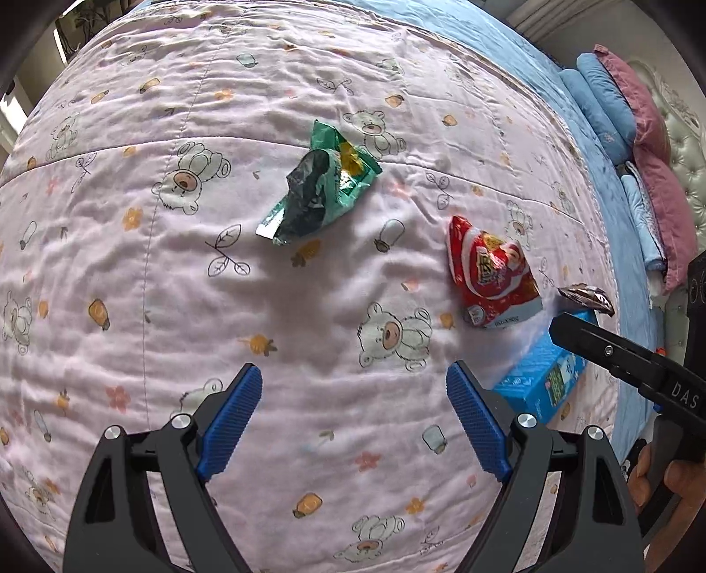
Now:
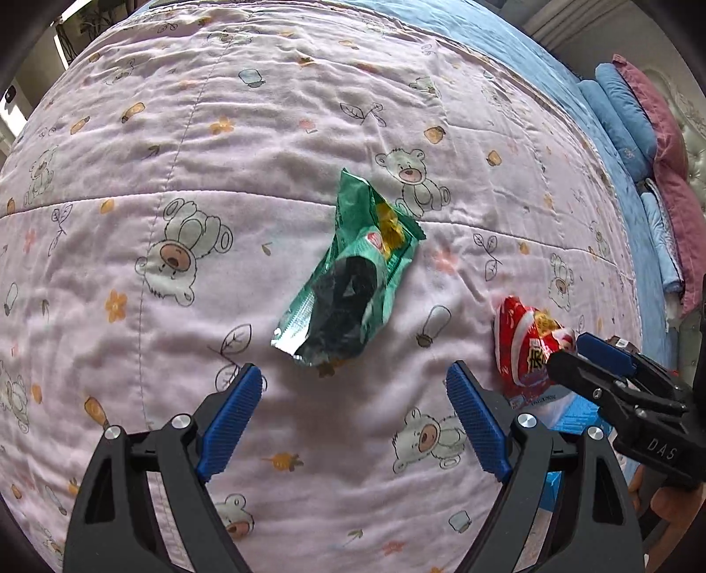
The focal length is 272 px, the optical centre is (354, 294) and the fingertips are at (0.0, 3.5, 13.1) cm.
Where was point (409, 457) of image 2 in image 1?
[374, 352]
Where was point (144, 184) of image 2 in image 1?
[162, 134]
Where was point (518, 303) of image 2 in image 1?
[464, 219]
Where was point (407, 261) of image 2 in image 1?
[365, 184]
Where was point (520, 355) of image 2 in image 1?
[470, 261]
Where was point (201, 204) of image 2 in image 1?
[208, 145]
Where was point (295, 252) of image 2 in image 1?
[277, 177]
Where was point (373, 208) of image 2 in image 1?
[337, 145]
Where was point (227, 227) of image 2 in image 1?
[227, 160]
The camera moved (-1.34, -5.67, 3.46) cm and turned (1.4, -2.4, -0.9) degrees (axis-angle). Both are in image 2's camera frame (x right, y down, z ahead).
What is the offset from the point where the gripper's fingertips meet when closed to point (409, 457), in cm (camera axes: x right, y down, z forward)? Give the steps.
Same point in image 1: (374, 352)
Lens distortion: too large to triangulate
Depth by eye ≈ 14.2 cm
Right of the camera ≈ 3.4 cm
Down from the camera ≈ 9.9 cm
Offset = (right, down, depth) − fingertips = (3.4, 9.9, 14.2) − (0.0, 3.5, 13.1) = (3.4, 6.4, 1.1) cm
Between the fingers? no
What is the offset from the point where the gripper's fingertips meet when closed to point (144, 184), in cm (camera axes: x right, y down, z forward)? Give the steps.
Same point in image 1: (162, 134)
Lens distortion: too large to triangulate
Depth by eye ≈ 12.0 cm
Right of the camera ≈ -12.9 cm
Down from the camera ≈ -6.8 cm
Offset = (right, down, depth) − fingertips = (-12.9, -6.8, 12.0) − (0.0, 3.5, 13.1) = (-12.9, -10.3, -1.1) cm
Between the fingers? no
